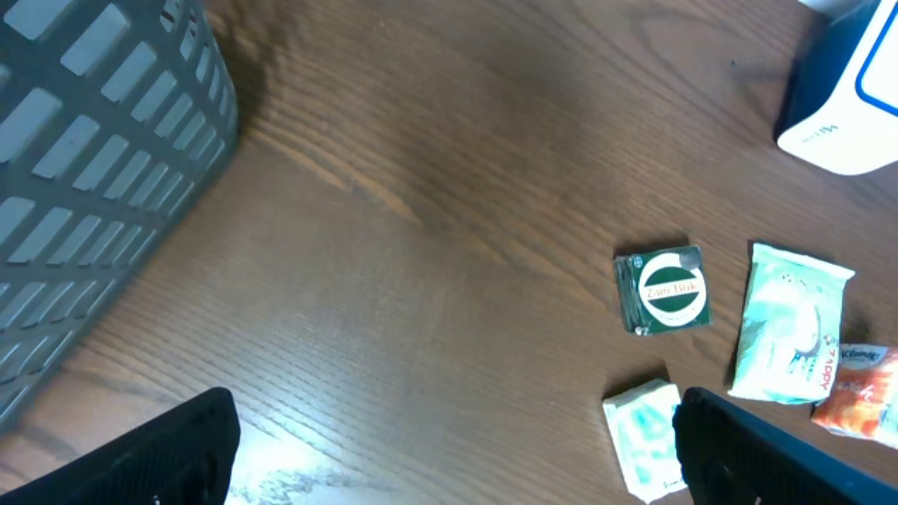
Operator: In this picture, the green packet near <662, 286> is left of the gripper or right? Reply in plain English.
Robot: Horizontally, the green packet near <662, 286> is offset from the gripper to the right.
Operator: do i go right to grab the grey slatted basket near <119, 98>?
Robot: no
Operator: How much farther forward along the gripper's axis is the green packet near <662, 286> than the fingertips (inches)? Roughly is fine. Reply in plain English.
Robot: The forward offset of the green packet near <662, 286> from the gripper's fingertips along the approach axis is 9 inches.
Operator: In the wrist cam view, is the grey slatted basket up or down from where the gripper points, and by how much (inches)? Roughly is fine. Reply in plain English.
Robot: For the arm to point straight at the grey slatted basket, its up/down shift in the gripper's own frame is 2 inches up.
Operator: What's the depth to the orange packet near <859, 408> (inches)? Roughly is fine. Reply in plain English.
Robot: The range from the camera to the orange packet near <859, 408> is 14 inches.
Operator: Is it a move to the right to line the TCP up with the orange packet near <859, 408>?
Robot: yes
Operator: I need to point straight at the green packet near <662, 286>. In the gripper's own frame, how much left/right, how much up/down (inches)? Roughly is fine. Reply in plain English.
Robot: In the gripper's frame, pointing the fingers straight at the green packet near <662, 286> calls for a shift of 6 inches right and 4 inches down.
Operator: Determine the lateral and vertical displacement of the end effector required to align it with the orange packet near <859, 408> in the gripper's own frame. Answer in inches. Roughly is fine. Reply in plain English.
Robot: The alignment correction needed for the orange packet near <859, 408> in the gripper's frame is 12 inches right and 7 inches down.
